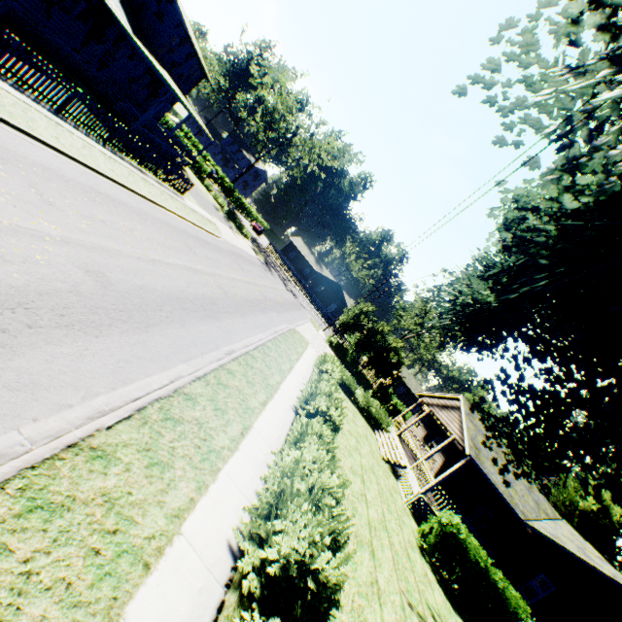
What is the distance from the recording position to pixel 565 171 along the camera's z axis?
22.8 feet

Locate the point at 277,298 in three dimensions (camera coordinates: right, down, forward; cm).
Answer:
(-301, -109, 2792)

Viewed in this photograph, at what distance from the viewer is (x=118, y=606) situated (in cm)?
346

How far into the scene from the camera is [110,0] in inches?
682

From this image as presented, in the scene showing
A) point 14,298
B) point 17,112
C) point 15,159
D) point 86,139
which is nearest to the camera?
point 14,298

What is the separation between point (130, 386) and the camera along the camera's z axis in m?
6.00

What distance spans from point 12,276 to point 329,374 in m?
16.1

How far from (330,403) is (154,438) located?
833 centimetres

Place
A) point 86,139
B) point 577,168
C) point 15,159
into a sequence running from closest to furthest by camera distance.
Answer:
point 577,168 < point 15,159 < point 86,139

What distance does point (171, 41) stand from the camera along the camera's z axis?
2464cm

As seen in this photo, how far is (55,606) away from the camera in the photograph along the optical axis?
120 inches

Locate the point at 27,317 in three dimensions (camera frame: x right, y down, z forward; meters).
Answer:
(-4.64, 0.10, 5.09)

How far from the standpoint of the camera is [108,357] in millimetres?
6012

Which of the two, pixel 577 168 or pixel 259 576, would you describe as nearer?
pixel 577 168

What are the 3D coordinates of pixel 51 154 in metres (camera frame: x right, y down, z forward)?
(-8.16, -4.92, 9.76)

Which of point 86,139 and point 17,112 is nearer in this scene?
point 17,112

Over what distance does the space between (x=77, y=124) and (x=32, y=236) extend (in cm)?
1040

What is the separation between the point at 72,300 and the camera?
244 inches

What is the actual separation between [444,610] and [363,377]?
1045 inches

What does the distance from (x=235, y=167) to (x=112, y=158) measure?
203 ft

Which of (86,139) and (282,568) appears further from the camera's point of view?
(86,139)

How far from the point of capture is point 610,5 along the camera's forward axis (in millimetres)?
4363

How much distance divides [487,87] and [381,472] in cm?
1768
